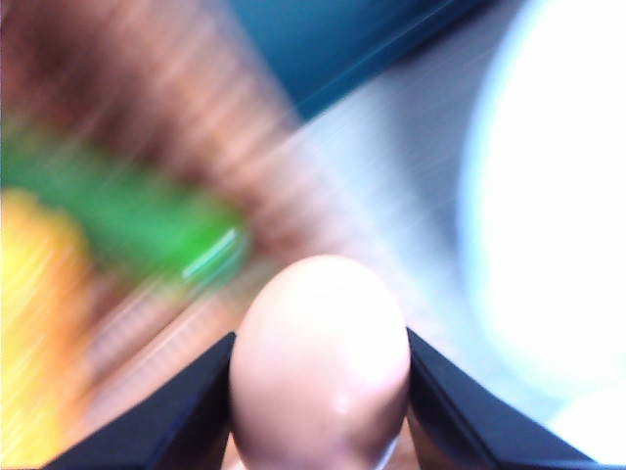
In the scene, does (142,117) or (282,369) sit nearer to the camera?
(282,369)

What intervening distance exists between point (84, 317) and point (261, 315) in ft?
0.47

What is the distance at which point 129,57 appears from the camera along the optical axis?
0.545 feet

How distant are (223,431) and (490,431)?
52 millimetres

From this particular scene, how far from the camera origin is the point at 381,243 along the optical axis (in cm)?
24.3

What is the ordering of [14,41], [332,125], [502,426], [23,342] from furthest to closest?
[332,125]
[14,41]
[23,342]
[502,426]

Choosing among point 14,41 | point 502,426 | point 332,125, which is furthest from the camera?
point 332,125

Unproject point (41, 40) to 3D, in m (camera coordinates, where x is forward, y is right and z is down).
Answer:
(0.179, -0.114, -0.078)

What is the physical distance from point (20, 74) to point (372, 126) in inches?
6.57

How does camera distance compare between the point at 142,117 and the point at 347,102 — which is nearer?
the point at 142,117

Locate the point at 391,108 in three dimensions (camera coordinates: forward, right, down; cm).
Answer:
(25.1, 3.7, -7.1)

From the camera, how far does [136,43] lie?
0.535 feet

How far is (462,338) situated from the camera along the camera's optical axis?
0.25m

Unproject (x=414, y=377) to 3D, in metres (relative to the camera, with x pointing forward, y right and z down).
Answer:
(0.096, 0.019, 0.031)

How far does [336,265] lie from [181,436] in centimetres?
4.4

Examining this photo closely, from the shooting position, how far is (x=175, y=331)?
207mm

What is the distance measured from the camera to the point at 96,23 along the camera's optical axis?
0.16 m

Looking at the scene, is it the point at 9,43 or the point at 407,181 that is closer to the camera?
the point at 9,43

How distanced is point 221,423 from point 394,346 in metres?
0.04

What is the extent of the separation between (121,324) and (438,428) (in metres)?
0.17

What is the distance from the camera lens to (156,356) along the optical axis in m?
0.20

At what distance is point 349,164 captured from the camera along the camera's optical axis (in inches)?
9.53

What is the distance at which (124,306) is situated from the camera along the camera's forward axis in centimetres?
20.2
